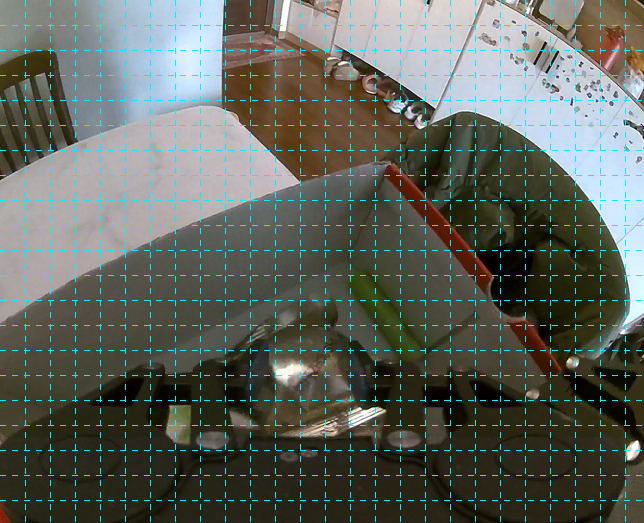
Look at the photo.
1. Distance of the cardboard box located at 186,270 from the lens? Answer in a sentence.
Measured from the camera, the cardboard box located at 186,270 is 15.6 cm away.
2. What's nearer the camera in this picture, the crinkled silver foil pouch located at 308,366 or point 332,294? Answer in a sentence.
Comparing how far the crinkled silver foil pouch located at 308,366 and point 332,294 are from the camera, the nearer is the crinkled silver foil pouch located at 308,366.
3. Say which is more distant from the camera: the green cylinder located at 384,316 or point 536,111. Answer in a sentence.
Between point 536,111 and the green cylinder located at 384,316, the one that lies farther from the camera is point 536,111.
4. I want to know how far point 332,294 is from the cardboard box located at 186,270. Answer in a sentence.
The direct distance between point 332,294 and the cardboard box located at 186,270 works out to 12.6 cm.
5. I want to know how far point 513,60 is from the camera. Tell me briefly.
The distance between the lens and point 513,60 is 112.5 cm.
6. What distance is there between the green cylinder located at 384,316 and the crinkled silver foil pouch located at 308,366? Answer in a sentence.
The 3D distance between the green cylinder located at 384,316 and the crinkled silver foil pouch located at 308,366 comes to 7.7 cm.
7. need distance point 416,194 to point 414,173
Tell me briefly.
The estimated distance from point 414,173 to point 416,194 is 41.5 cm.
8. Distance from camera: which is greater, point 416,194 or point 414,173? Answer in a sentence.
Looking at point 416,194 and point 414,173, the one further back is point 414,173.
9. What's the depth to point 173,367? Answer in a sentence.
Relative to the camera, point 173,367 sits at a depth of 20.0 cm.
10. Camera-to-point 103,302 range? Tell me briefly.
The scene depth at point 103,302 is 13.1 cm.
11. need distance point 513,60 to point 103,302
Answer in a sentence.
The vector from point 513,60 to point 103,302 has a length of 173.9 cm.
